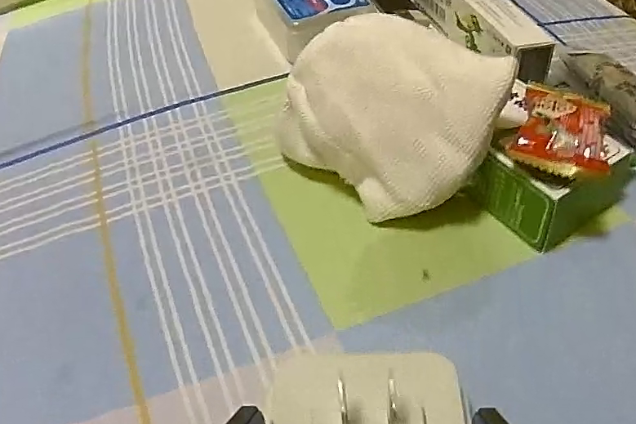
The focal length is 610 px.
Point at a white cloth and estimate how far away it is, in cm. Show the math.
Pixel: (389, 105)
Endpoints: (359, 195), (421, 25)
Size in pixels = √((421 − 359)² + (195 − 25)²) = 181 px
Real size ≈ 7.8 cm
Distance = focal length × real size / size in pixels = 610 × 7.8 / 181 = 26.3 cm
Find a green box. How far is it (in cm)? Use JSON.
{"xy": [543, 212], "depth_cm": 24.1}
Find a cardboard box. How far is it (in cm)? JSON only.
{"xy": [466, 6], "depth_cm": 33.5}
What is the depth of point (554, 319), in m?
0.231
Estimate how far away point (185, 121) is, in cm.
31.3
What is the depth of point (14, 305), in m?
0.232
